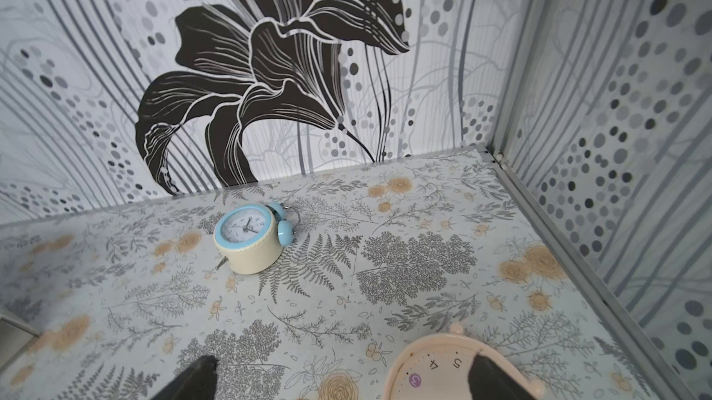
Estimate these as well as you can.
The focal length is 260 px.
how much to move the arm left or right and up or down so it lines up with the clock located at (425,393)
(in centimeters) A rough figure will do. Right by 7 centimetres and down by 13 centimetres
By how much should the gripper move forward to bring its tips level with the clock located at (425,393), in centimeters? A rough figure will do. Approximately 8 centimetres
